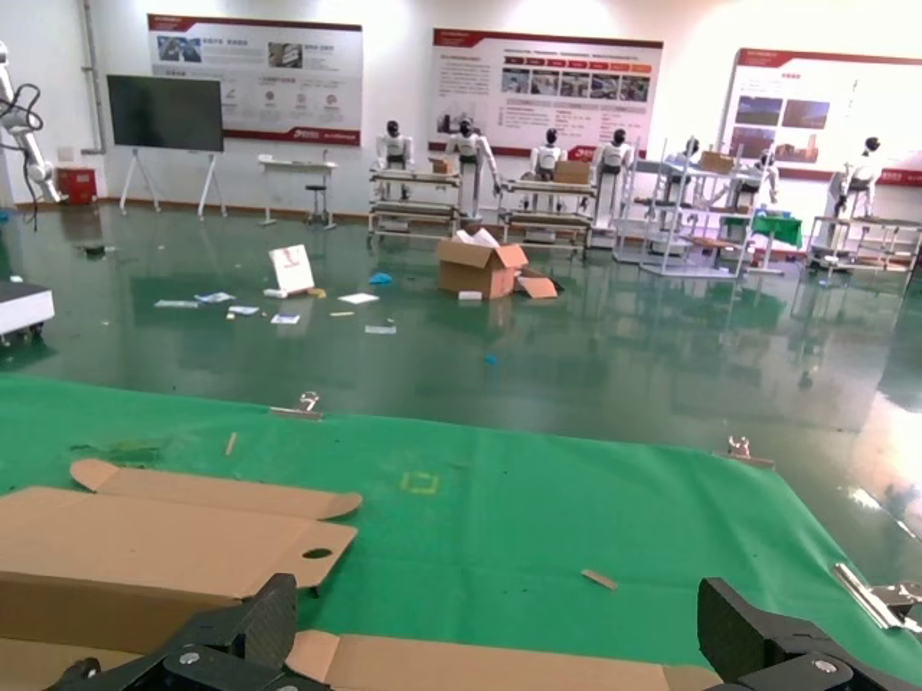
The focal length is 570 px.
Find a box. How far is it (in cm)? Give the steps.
Location: (468, 267)
Edges: (439, 266), (514, 273)
Apparent size = sqrt((514 - 439)^2 + (273 - 266)^2) = 75 px
Actual size: about 58.5 cm
Distance from the camera = focal length * actual size / apparent size = 570 * 58.5 / 75 = 444.6 cm
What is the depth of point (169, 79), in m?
5.828
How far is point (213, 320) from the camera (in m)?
3.590
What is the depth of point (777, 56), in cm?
486.2
